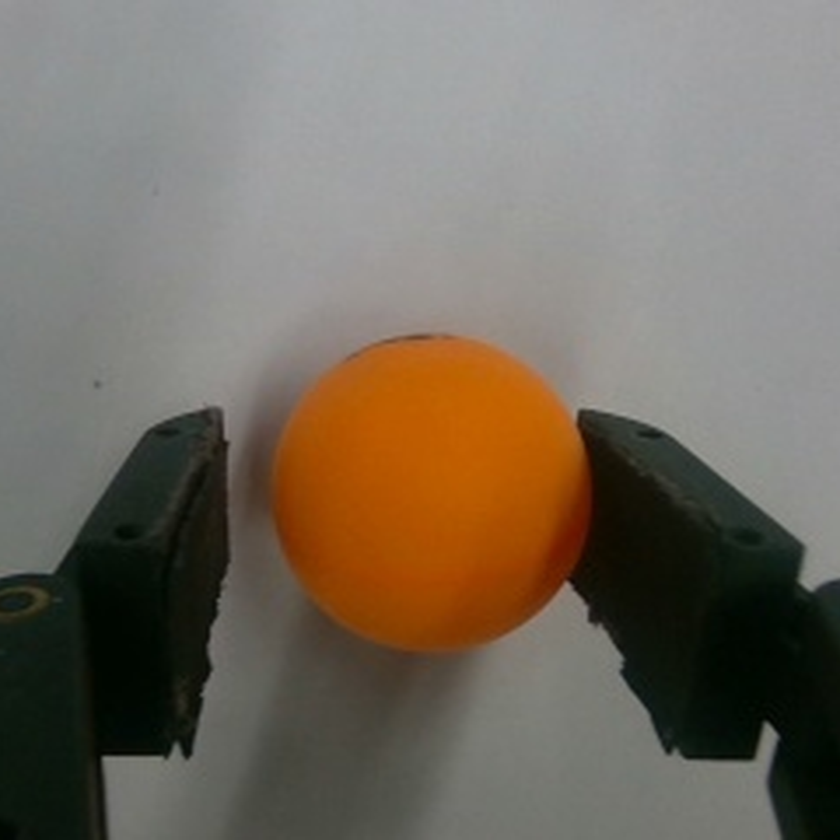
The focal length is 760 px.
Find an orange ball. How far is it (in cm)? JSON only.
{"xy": [432, 467], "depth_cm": 7.9}
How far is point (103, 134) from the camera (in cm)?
12.3
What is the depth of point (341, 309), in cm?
12.4
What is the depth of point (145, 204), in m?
0.12
